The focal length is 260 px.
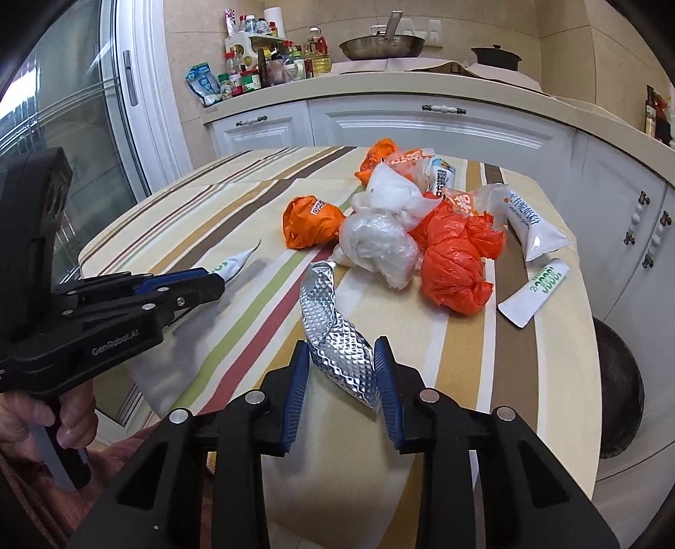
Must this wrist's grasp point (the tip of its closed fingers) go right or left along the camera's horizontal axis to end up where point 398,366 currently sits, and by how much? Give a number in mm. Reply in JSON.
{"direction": "right", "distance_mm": 21}

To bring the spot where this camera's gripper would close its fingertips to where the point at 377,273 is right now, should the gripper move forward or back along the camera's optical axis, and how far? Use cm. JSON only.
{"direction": "forward", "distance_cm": 5.5}

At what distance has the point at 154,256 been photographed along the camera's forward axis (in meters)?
0.250

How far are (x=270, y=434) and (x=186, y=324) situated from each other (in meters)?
0.138

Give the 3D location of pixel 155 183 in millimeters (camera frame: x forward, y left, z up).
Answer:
(646, 616, 333)

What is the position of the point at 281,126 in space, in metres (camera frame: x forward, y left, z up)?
(0.692, 0.189, 0.496)

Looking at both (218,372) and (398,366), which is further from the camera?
(218,372)

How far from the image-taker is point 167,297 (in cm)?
11.6

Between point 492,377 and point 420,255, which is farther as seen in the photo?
point 420,255

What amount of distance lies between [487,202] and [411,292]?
0.352 feet

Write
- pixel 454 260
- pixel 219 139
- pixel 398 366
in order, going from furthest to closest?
pixel 219 139, pixel 454 260, pixel 398 366

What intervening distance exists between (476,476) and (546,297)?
12.9 centimetres

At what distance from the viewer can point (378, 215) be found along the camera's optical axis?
0.152 meters

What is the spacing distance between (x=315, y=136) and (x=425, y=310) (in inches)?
28.92

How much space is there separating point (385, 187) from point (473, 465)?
6.51 inches

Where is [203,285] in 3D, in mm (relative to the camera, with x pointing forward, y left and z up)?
(148, 87, -1)

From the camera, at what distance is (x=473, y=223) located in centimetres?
14.2

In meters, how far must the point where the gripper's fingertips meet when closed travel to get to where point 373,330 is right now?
0.027

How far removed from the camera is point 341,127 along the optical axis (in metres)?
0.661

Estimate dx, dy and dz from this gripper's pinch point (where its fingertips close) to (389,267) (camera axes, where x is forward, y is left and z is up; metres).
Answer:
(0.019, -0.027, 0.046)

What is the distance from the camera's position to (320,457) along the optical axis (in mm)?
97

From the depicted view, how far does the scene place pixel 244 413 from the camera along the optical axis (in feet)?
0.222

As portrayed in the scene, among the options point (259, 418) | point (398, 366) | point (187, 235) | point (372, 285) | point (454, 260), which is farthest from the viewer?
point (187, 235)

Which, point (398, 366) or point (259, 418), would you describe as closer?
point (259, 418)

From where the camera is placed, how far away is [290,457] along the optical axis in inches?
3.84

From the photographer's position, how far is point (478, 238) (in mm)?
138

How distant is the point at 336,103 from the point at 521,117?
1.712ft
